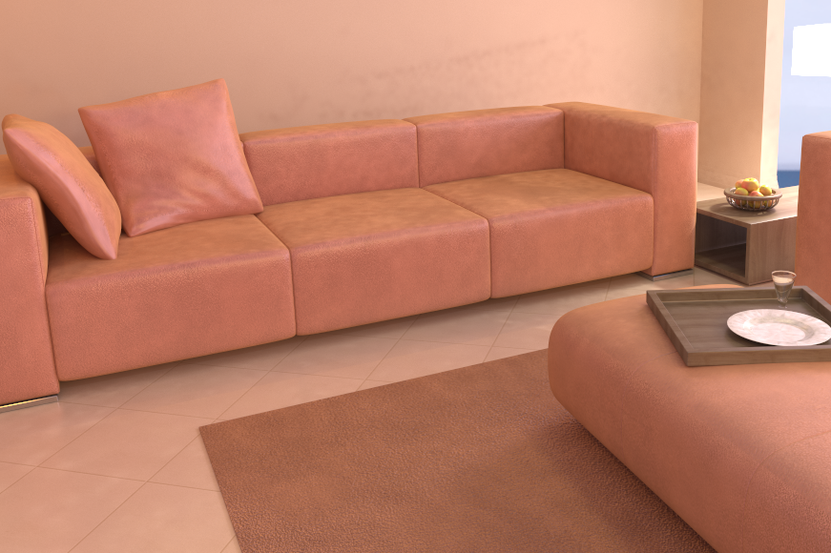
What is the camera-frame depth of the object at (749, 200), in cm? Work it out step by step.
Edge pixels: (724, 194), (781, 196)
Real span across the line of sight ≈ 24.4 cm
Apparent span = √((781 − 724)² + (196 − 194)²) = 57 px
Focal length ≈ 850 px
Depth = focal length × real span ÷ apparent span = 850 × 24.4 ÷ 57 = 363.9 cm
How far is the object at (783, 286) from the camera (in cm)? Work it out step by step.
Edge pixels: (792, 271), (782, 305)
Real span across the line of sight ≈ 9.4 cm
Apparent span = √((792 − 782)² + (305 − 271)²) = 35 px
Depth = focal length × real span ÷ apparent span = 850 × 9.4 ÷ 35 = 228.3 cm
